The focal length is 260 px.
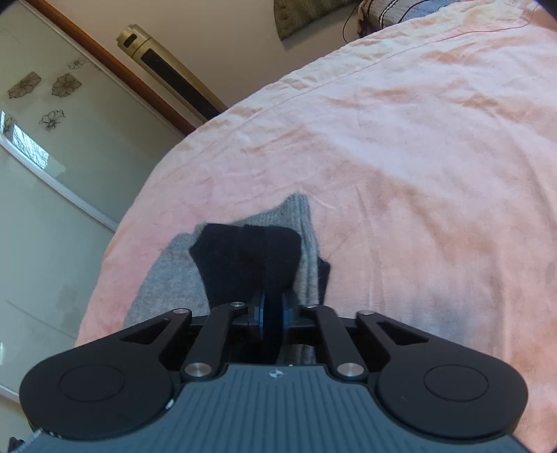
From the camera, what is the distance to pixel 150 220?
475mm

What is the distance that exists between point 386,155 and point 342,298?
12.0cm

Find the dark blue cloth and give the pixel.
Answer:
(250, 258)

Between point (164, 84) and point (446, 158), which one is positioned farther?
point (164, 84)

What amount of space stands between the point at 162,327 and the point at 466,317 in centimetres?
13.4

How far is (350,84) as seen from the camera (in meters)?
0.284

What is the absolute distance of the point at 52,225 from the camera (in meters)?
0.669

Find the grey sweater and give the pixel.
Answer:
(167, 279)

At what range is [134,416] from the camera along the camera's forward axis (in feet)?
0.126

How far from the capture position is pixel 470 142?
0.140 metres

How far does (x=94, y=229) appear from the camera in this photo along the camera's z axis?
813mm

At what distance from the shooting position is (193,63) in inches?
40.92

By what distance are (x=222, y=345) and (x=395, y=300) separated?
0.341 ft

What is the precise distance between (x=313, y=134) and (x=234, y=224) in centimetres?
13.1

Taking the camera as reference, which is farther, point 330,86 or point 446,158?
point 330,86

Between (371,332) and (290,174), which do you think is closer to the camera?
(371,332)

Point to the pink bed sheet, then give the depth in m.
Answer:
(417,174), 0.161 m

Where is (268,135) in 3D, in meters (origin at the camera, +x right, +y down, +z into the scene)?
(-0.009, -0.135, 0.340)

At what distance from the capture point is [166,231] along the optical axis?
391 mm

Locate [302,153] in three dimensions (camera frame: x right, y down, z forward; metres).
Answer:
(0.030, -0.084, 0.265)
